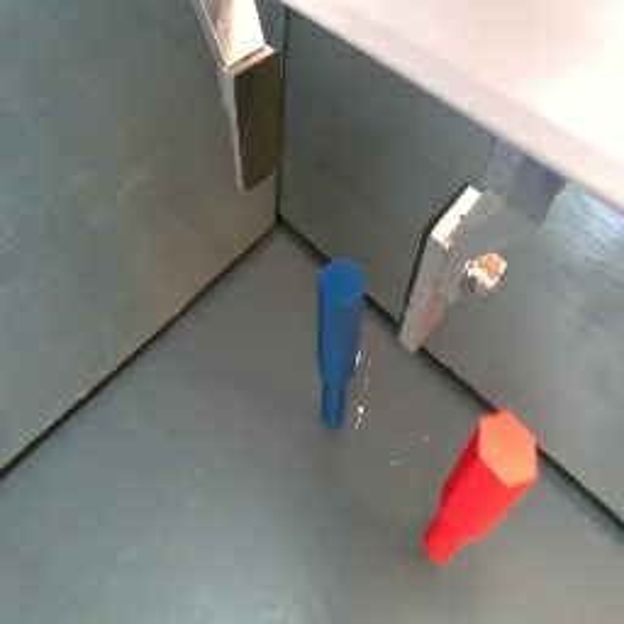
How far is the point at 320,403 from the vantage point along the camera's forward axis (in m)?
0.261

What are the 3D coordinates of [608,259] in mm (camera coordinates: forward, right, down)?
(218, 175, -24)

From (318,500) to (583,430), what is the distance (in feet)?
0.526

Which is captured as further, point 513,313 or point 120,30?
point 120,30

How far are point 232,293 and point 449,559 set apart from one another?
0.671 ft

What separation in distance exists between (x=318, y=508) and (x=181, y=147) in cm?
21.7

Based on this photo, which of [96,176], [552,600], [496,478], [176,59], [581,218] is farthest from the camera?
[176,59]

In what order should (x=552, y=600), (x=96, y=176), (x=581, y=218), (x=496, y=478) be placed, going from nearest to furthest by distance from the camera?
1. (x=496, y=478)
2. (x=552, y=600)
3. (x=581, y=218)
4. (x=96, y=176)

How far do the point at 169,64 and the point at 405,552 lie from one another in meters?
0.296

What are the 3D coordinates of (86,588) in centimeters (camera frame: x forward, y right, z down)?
(20.9, -12.1, 11.4)

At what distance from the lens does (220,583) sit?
0.209 meters

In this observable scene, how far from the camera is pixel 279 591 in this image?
0.682ft

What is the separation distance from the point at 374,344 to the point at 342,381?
0.080m

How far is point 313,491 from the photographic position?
0.233m

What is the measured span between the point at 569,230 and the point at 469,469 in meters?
0.151

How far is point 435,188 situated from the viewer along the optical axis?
0.881 feet

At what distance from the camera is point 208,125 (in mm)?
298

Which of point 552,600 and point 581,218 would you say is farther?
point 581,218

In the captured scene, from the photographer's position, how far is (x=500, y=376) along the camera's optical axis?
24.5 cm

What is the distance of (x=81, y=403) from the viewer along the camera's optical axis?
0.863 ft

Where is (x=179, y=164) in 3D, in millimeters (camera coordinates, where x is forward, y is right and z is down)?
(287, -95, -85)

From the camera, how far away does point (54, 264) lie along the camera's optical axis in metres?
0.246
